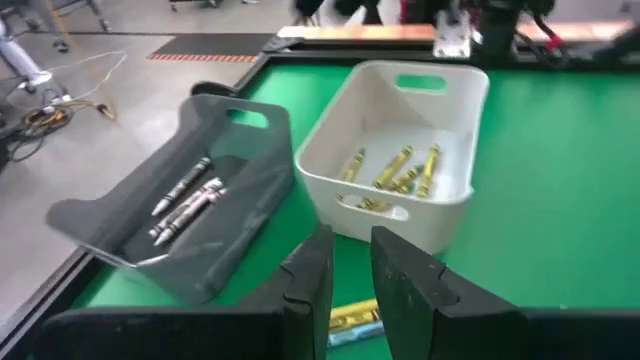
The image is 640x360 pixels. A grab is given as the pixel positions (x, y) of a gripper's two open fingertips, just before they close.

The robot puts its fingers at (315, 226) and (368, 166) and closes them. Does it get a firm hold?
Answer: Yes

